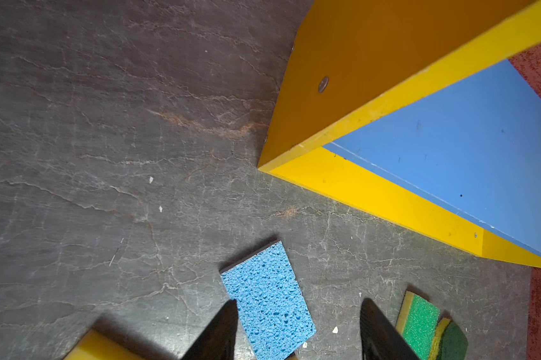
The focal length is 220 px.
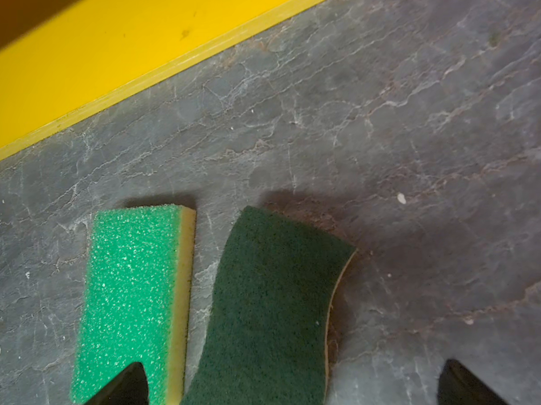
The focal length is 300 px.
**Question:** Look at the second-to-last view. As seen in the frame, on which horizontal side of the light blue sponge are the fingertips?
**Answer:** right

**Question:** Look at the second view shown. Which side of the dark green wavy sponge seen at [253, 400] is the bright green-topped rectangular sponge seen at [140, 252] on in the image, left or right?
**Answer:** left

